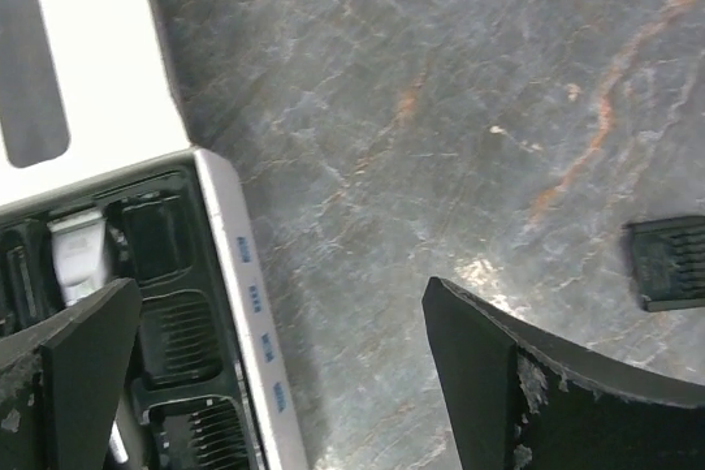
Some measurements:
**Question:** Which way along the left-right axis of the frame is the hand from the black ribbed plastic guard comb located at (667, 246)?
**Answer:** left

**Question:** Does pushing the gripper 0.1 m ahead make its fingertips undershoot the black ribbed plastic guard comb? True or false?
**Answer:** false

